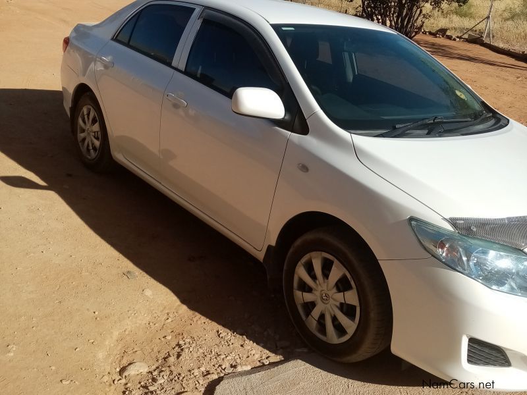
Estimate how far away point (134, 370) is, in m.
3.314
